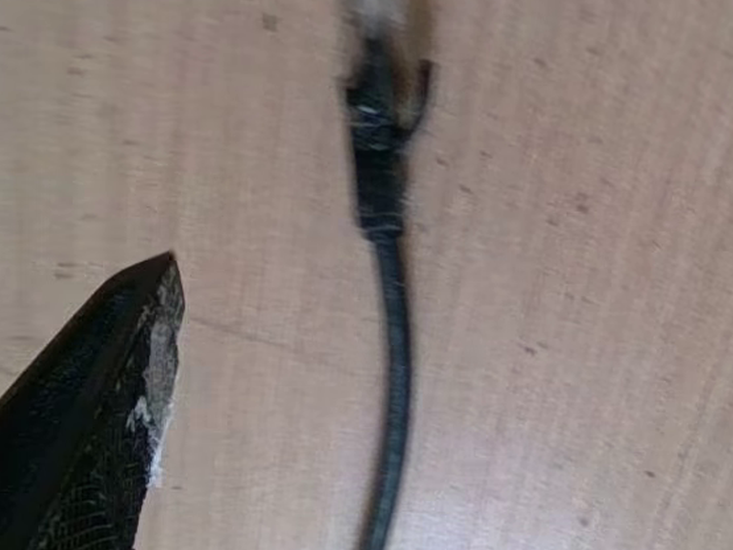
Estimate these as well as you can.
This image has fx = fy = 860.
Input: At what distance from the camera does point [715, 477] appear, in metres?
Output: 0.19 m
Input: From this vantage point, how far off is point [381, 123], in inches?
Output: 6 in
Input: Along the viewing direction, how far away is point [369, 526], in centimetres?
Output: 20 cm
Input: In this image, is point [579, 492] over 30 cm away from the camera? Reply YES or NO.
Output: NO
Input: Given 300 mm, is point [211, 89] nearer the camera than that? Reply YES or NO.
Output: YES
